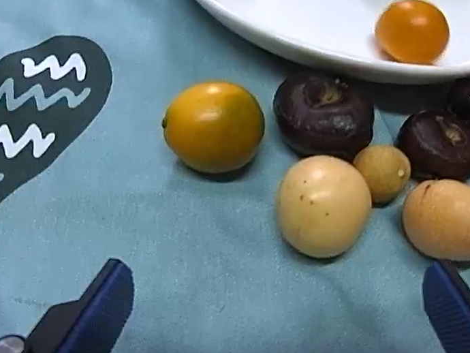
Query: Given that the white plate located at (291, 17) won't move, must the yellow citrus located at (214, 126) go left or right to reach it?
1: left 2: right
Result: 2
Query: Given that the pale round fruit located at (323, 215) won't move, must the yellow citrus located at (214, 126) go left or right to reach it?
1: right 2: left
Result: 1
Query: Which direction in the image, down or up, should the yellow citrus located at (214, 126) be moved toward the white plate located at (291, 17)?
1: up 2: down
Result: 1
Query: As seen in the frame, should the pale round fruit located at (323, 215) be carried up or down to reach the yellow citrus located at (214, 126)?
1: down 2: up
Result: 2
